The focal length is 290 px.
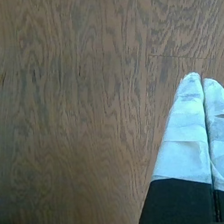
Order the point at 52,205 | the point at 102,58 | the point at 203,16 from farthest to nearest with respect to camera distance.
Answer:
1. the point at 52,205
2. the point at 102,58
3. the point at 203,16

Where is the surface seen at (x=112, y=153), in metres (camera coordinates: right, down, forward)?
(0.005, 0.082, 0.579)

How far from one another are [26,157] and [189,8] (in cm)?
43.3

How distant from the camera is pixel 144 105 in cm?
55.7

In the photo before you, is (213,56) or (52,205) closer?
(213,56)

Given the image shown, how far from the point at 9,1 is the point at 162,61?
313 millimetres

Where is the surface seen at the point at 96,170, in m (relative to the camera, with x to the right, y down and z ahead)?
(-0.027, 0.115, 0.589)

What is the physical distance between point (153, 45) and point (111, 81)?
107 mm

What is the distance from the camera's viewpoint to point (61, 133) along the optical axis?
596mm

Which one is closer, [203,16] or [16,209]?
[203,16]

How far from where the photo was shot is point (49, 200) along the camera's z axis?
0.615 metres

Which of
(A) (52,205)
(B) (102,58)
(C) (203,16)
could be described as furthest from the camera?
(A) (52,205)

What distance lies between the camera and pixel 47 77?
23.22 inches

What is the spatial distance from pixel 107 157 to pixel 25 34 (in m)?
0.285

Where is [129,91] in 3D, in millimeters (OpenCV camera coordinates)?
(37, -40, 560)

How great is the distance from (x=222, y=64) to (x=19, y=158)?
441mm

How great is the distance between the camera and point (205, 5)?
51.3 centimetres

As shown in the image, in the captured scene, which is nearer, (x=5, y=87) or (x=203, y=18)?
(x=203, y=18)

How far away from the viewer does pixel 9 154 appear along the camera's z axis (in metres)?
0.621

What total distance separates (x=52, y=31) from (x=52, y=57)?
0.161ft

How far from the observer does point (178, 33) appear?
0.529 meters

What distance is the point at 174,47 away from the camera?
1.750 feet

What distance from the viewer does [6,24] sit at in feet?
1.951
